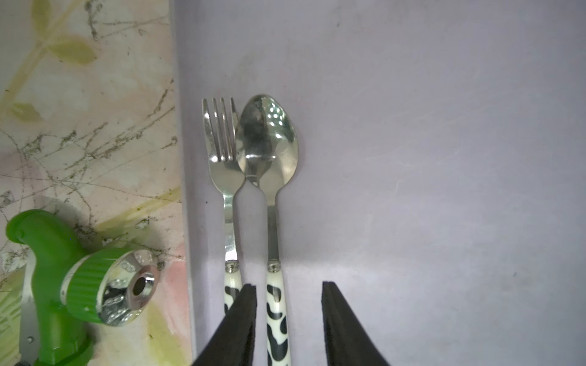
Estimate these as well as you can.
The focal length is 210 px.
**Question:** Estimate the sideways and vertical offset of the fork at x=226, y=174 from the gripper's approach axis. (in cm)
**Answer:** left by 4.1 centimeters / up by 3.0 centimeters

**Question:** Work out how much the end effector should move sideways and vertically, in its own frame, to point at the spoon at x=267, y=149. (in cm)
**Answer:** left by 1.3 centimeters / up by 4.8 centimeters

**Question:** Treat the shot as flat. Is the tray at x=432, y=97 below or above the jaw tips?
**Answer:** above

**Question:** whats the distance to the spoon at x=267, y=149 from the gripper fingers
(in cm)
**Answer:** 7.3 centimeters

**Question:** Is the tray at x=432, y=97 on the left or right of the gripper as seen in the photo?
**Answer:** right

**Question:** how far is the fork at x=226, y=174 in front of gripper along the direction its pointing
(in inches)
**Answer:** 2.3 inches

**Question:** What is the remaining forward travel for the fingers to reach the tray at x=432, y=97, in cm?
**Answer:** 7.7 centimeters

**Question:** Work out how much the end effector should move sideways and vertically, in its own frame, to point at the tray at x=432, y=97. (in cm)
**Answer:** right by 9.1 centimeters / up by 7.3 centimeters

